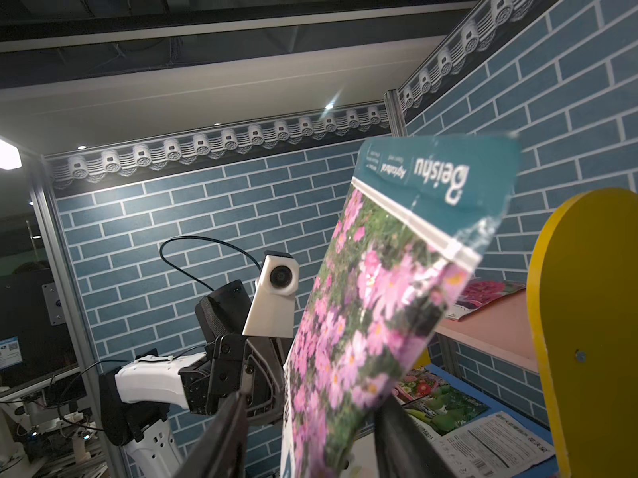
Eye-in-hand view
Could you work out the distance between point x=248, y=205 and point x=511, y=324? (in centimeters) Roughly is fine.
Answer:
64 cm
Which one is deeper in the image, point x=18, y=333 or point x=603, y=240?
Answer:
point x=18, y=333
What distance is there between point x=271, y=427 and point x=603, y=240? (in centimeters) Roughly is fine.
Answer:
82 cm
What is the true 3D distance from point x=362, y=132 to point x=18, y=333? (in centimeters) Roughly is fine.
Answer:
110 cm
